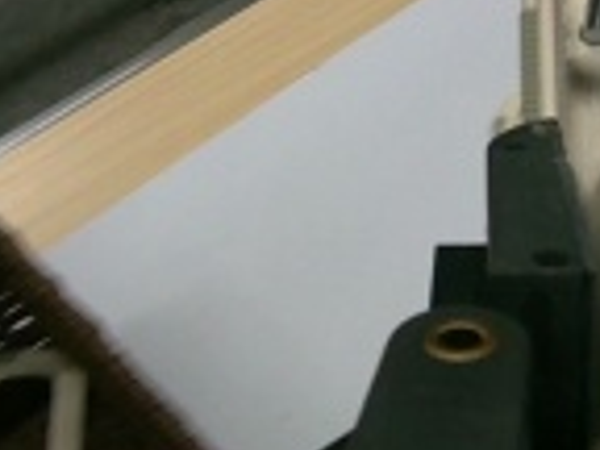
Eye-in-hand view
Query: Am I right that the spot at pixel 10,102 is closer to the camera than the spot at pixel 318,14, or not? Return a boolean.
Result: false
Query: Which is nearer to the camera, would you say: the spot at pixel 6,102 or the spot at pixel 422,10?
Result: the spot at pixel 422,10
Query: Tell me the distance between the camera and the spot at pixel 547,302. A rough figure will do.
Result: 0.08 m
